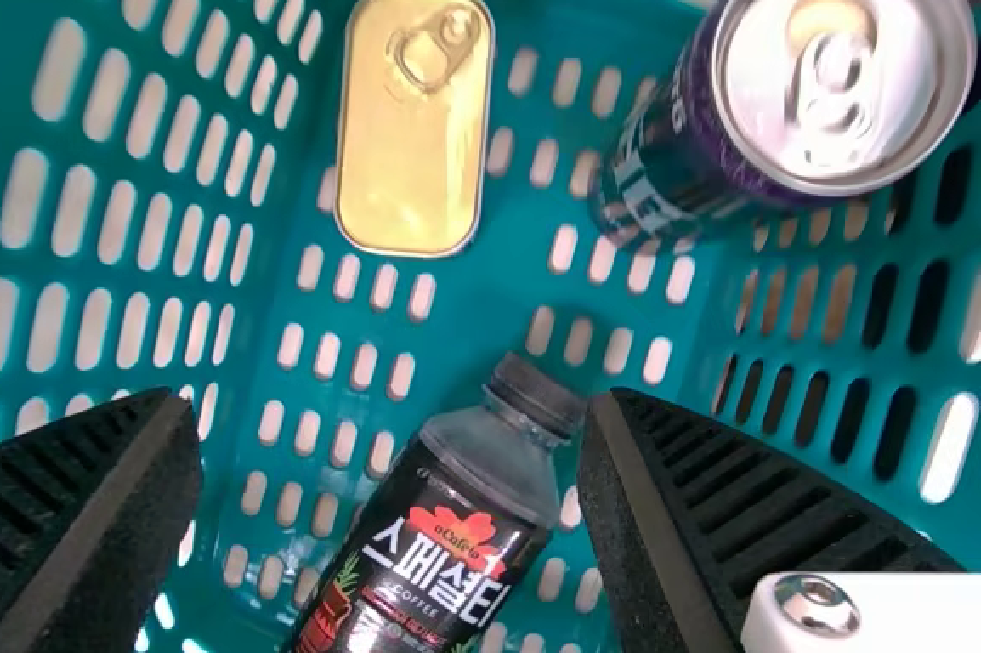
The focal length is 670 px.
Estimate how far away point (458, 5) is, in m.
0.25
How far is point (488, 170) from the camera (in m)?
0.30
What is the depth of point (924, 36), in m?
0.14
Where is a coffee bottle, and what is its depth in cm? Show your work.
Pixel: (422, 570)
Edge pixels: (363, 510), (501, 606)
Size in the image = sqrt((501 - 363)^2 + (606 - 510)^2) = 168 px
Actual size ≈ 6.2 cm
Depth = focal length * actual size / size in the image = 670 * 6.2 / 168 = 24.7 cm
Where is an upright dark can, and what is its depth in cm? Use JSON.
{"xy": [837, 67], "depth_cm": 14.3}
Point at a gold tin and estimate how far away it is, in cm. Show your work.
Pixel: (415, 118)
Edge pixels: (339, 114), (486, 126)
Size in the image = sqrt((486 - 339)^2 + (126 - 114)^2) = 147 px
Actual size ≈ 5.6 cm
Depth = focal length * actual size / size in the image = 670 * 5.6 / 147 = 25.5 cm
